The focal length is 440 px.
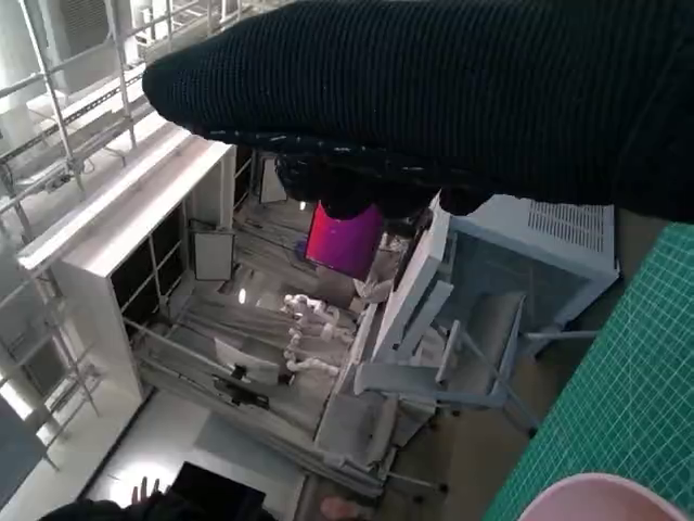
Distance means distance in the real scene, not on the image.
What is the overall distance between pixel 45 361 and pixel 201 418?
155.5 cm

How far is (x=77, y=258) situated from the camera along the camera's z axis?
283.7 centimetres

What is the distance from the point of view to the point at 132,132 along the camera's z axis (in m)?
3.120

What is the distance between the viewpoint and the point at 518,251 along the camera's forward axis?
63.32 inches

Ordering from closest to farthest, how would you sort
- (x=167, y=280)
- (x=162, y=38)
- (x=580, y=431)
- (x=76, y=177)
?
1. (x=580, y=431)
2. (x=76, y=177)
3. (x=162, y=38)
4. (x=167, y=280)

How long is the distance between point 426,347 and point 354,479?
170.2 centimetres

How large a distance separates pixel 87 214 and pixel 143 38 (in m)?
1.706

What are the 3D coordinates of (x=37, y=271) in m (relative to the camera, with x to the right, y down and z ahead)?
(-1.799, 0.075, 2.530)

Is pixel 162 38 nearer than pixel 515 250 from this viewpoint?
No

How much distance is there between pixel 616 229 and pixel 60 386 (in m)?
4.046

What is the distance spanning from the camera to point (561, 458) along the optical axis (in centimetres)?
39.3

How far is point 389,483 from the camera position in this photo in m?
3.761

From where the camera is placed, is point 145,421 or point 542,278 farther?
point 145,421

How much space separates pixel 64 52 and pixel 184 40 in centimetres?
123.9

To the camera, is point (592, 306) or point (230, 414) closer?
point (592, 306)

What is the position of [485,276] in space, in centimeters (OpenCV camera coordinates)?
(57.4, 7.1, 179.3)

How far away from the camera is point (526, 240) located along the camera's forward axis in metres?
1.591

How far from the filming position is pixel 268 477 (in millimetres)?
4056

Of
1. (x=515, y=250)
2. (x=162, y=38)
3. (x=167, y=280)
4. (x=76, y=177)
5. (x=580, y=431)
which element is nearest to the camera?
(x=580, y=431)

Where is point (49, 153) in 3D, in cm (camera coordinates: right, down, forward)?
(-179.5, -63.8, 262.6)

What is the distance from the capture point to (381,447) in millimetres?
2634

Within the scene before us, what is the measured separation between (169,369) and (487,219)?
352.3cm

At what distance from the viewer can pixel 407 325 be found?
171.2 cm
